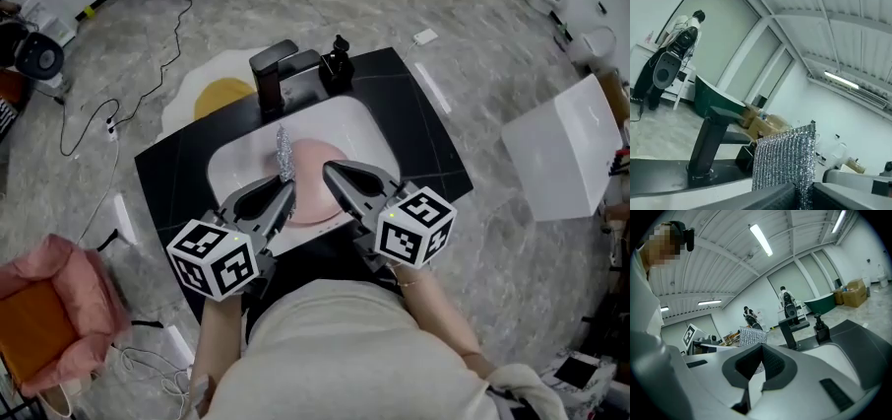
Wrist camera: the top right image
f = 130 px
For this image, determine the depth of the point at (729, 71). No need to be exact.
3.0 m.
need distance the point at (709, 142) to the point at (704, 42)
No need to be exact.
2.8 m.
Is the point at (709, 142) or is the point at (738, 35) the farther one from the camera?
The point at (738, 35).
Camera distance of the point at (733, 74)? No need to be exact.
3.1 m.
